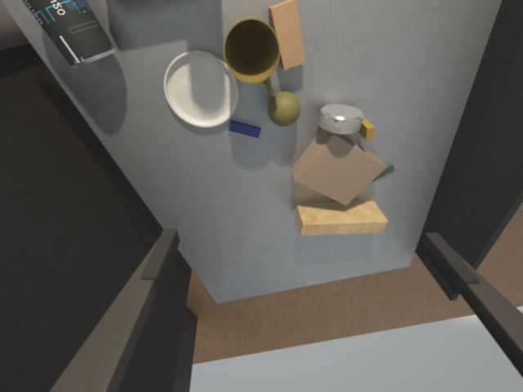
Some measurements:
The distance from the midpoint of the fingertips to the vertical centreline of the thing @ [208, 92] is 11 centimeters.
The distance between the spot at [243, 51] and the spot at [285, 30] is 8 centimeters.
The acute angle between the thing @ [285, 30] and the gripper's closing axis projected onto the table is 72°.
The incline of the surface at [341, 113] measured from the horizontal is 90°.
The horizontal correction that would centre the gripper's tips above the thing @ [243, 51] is 2 centimeters.
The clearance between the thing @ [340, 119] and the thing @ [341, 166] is 1 centimeter.
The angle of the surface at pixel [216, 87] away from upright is 90°.
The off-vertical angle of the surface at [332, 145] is 90°.
